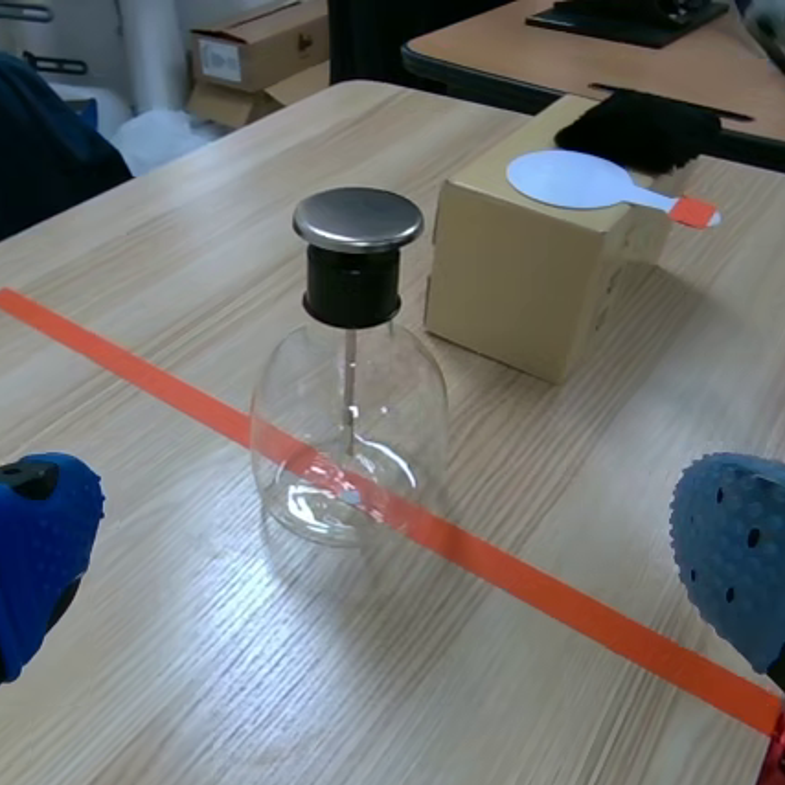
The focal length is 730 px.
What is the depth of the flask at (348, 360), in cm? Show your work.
Real size ~ 15.8 cm
Edges: (348, 188), (348, 545)
Apparent size = 545 - 188 = 357 px
Depth = focal length * real size / apparent size = 730 * 15.8 / 357 = 32.3 cm
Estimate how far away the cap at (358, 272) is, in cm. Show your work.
Real size ~ 5.3 cm
Edges: (358, 188), (358, 328)
Apparent size = 328 - 188 = 140 px
Depth = focal length * real size / apparent size = 730 * 5.3 / 140 = 27.6 cm
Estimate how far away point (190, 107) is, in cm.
247.5
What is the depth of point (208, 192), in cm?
61.0
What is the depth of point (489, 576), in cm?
33.9
